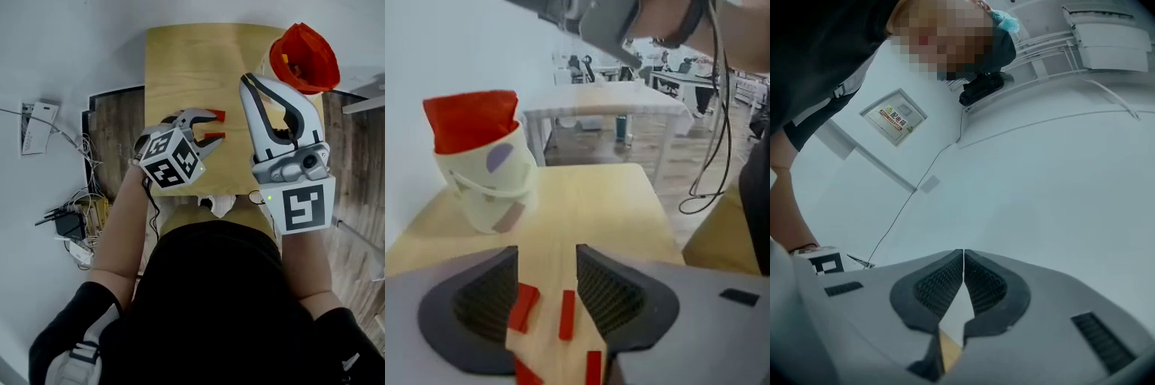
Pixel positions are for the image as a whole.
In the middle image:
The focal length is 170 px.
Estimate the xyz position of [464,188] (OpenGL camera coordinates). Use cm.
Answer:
(-18.4, 0.2, -24.4)

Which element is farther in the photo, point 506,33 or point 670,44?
point 506,33

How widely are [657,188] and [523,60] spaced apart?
1.54 meters

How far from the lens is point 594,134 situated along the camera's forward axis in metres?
2.52

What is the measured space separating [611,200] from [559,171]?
0.618 ft

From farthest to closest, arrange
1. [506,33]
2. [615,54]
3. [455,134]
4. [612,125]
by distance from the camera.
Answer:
[612,125] > [506,33] > [455,134] > [615,54]

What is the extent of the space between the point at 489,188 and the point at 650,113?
1.07 meters

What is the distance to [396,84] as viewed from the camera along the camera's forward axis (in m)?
0.22

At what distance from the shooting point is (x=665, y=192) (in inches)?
59.43

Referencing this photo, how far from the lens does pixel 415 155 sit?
33.8 cm

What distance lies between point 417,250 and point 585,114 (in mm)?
1026

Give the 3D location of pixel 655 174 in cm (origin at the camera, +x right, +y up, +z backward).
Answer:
(63.2, 13.2, -136.0)

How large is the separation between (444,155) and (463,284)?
231 mm

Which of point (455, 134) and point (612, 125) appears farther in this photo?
point (612, 125)

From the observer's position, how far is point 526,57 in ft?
3.75

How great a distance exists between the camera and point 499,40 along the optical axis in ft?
2.22

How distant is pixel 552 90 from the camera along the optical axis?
1.50 meters

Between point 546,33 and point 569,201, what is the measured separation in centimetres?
285.5

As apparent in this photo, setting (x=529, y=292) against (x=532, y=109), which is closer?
(x=529, y=292)

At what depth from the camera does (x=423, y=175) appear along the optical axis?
0.37 meters

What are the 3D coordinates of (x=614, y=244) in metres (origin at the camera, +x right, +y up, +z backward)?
(0.067, -0.093, -0.308)

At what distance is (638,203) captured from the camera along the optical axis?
38.1cm

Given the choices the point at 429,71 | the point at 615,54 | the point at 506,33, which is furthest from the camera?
the point at 506,33
